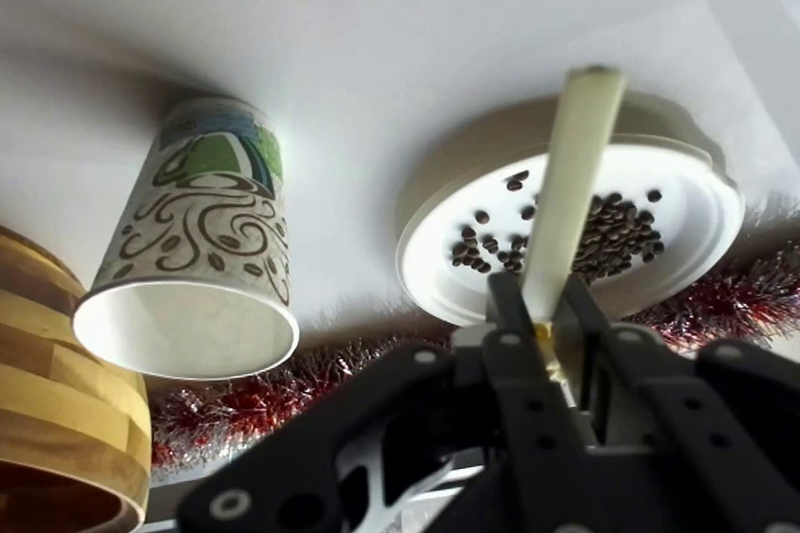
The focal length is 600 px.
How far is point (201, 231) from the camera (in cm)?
23.3
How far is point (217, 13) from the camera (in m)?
0.254
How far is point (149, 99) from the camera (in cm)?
28.9
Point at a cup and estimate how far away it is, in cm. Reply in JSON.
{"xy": [195, 231], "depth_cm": 23.3}
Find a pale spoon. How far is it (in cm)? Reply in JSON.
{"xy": [570, 181], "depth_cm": 13.4}
